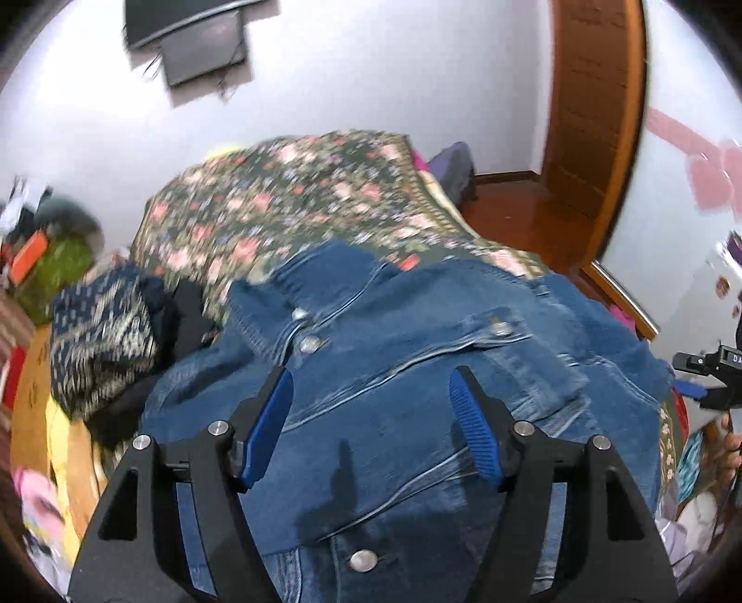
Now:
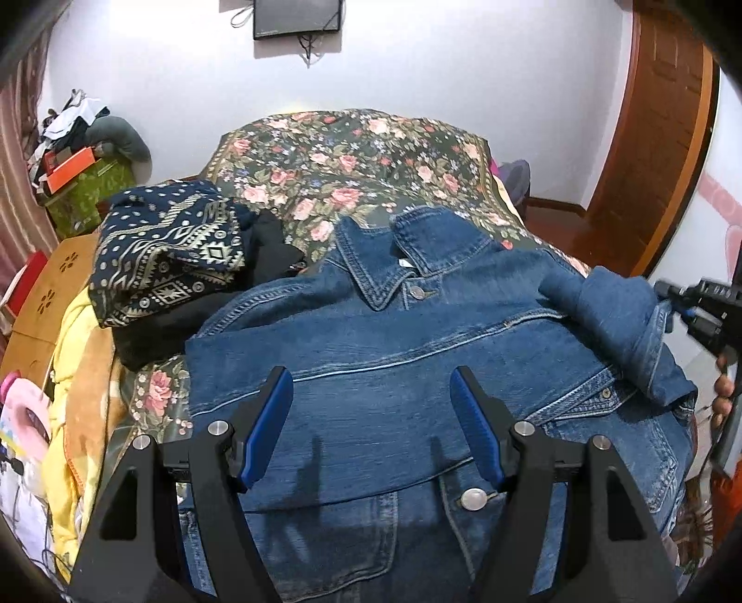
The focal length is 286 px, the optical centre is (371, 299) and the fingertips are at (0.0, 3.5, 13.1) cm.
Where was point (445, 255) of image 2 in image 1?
[335, 296]
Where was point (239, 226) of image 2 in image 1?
[149, 311]
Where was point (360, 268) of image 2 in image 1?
[251, 332]
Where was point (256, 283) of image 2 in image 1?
[176, 360]
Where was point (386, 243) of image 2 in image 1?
[277, 297]
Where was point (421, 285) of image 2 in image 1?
[314, 335]
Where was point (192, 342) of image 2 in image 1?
[142, 421]
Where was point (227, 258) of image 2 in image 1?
[142, 348]
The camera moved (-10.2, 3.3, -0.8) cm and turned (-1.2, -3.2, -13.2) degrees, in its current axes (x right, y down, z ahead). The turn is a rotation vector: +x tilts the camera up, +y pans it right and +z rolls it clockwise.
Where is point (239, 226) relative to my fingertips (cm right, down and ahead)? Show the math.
Match in image 1: (149, 311)
Lens distortion: too large to triangulate
Depth by eye ≈ 29.1 cm
Right of the camera ≈ -14.9 cm
Down from the camera ≈ -8.3 cm
Offset = (right, down, depth) - fingertips = (-14.9, -8.3, 29.1) - (0.0, 3.5, 13.1) = (-14.9, -11.8, 16.0) cm
Between the fingers? no
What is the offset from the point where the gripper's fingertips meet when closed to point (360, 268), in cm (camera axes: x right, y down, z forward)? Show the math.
Match in image 1: (251, 332)
Lens distortion: too large to triangulate
Depth by eye ≈ 29.5 cm
Right of the camera = (x - centre x) × depth / focal length = (360 - 371) × 29.5 / 286 = -1.1 cm
Down from the camera = (y - centre y) × depth / focal length = (268 - 299) × 29.5 / 286 = -3.2 cm
Offset = (right, down, depth) - fingertips = (-1.1, -3.2, 29.5) - (0.0, 3.5, 13.1) = (-1.1, -6.7, 16.4) cm
Between the fingers? no
